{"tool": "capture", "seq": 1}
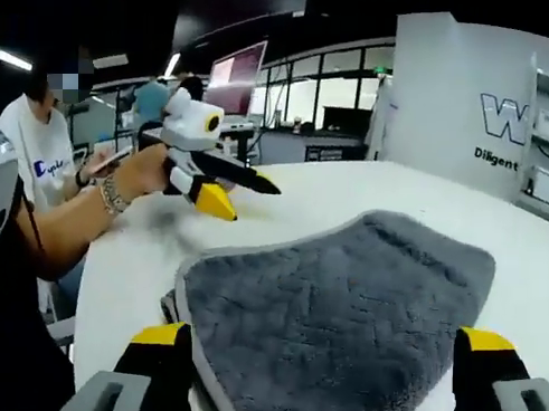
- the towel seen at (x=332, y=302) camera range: 0.16 metres
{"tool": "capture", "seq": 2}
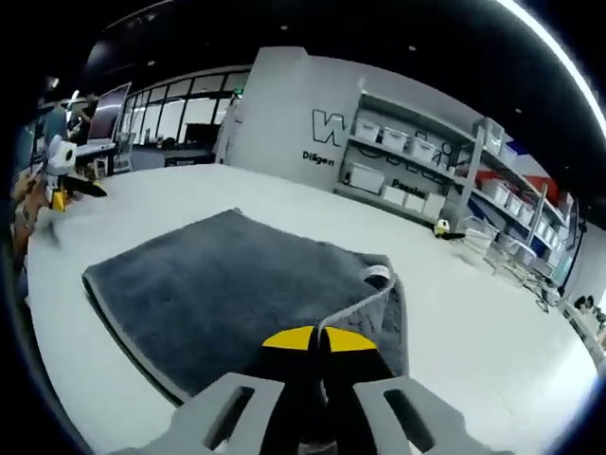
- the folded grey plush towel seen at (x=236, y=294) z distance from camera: 0.20 metres
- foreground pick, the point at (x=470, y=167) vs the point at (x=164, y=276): the point at (x=164, y=276)
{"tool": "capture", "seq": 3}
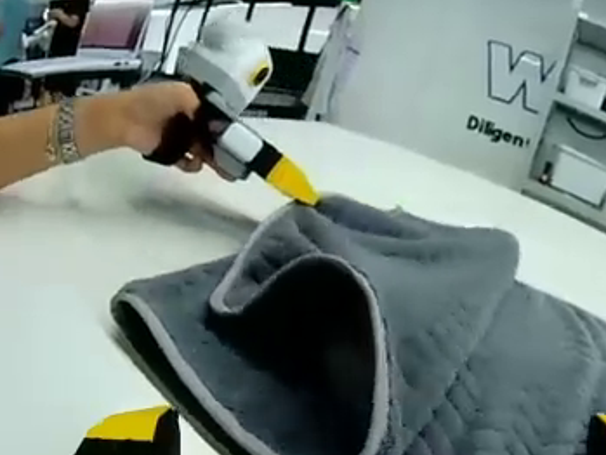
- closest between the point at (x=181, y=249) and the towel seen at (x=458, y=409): the towel seen at (x=458, y=409)
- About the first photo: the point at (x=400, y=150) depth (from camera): 2.47 metres
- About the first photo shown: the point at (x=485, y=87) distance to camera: 1.50 metres
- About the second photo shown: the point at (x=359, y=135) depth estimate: 2.06 metres
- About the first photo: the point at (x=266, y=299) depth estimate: 0.17 metres
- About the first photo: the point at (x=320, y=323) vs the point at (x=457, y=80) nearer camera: the point at (x=320, y=323)
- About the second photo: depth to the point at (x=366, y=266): 0.34 metres
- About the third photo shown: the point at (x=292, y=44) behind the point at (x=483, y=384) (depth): 3.70 metres
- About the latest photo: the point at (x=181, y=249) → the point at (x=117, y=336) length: 0.11 metres
